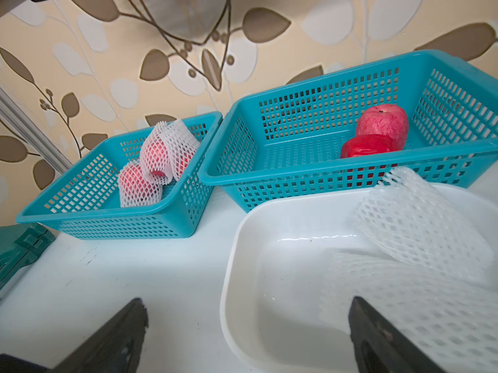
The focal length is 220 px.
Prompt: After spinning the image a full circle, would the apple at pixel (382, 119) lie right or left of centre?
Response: Right

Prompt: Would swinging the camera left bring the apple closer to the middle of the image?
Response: No

